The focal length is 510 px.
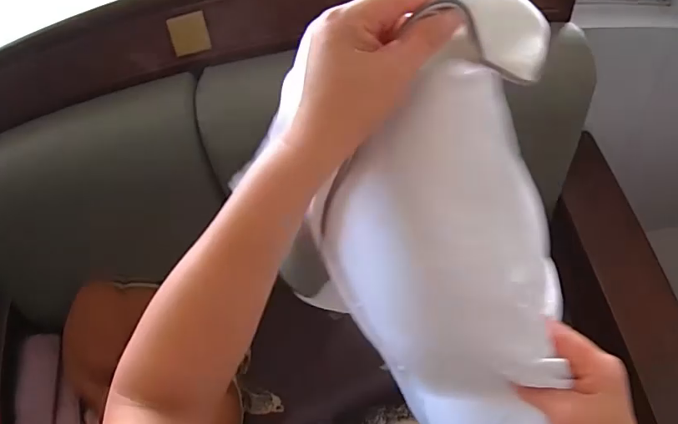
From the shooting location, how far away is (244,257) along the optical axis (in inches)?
11.91

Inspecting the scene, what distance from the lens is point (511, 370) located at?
1.030ft

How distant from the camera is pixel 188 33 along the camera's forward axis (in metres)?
0.745

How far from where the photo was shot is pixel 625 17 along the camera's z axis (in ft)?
2.962

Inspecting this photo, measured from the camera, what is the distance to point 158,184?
2.640 feet

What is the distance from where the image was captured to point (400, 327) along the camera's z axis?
1.208 feet

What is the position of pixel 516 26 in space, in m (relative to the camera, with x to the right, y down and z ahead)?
(0.114, -0.128, 0.317)

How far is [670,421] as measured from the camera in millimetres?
654

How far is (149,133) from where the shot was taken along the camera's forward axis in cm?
77.5

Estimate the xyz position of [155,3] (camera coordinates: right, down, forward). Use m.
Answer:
(-0.307, -0.318, 0.727)

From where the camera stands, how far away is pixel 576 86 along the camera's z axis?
750 mm
